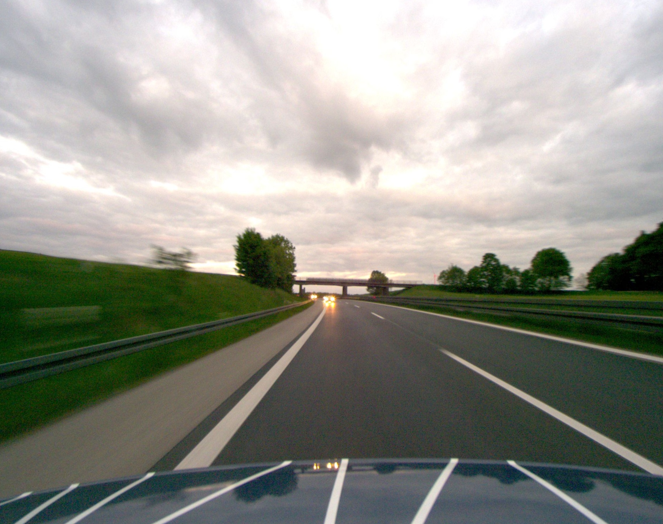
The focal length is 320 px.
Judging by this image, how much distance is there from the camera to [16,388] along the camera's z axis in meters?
4.11

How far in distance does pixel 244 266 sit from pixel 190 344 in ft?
120

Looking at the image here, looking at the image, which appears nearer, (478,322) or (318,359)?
(318,359)

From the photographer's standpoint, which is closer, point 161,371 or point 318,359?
point 161,371

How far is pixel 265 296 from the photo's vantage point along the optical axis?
37.1 meters

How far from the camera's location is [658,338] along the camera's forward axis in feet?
22.6

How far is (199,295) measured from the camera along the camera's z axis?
2044cm

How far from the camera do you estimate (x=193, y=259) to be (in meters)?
18.8

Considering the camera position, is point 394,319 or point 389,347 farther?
point 394,319

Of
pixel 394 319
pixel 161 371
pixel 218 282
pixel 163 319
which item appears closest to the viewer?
pixel 161 371

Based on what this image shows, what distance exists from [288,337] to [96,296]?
704 centimetres

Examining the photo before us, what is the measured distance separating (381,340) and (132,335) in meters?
8.30

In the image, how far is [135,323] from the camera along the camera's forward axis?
12.1 m

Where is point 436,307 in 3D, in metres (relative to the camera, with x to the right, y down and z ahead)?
(9.48, 4.16, 28.45)

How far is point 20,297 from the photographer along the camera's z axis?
9.21 metres

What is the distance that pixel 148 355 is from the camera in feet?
22.1

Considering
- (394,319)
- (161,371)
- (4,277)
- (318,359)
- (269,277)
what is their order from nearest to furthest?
(161,371) < (318,359) < (4,277) < (394,319) < (269,277)

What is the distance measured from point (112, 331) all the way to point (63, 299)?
1.66 metres

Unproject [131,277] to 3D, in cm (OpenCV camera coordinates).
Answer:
(-985, 83, 1646)

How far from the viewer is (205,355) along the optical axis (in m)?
8.86

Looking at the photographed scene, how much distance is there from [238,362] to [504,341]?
329 inches

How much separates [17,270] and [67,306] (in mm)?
2437

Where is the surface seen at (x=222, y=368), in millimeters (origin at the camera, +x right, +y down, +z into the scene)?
(-2530, 2492, 7466)
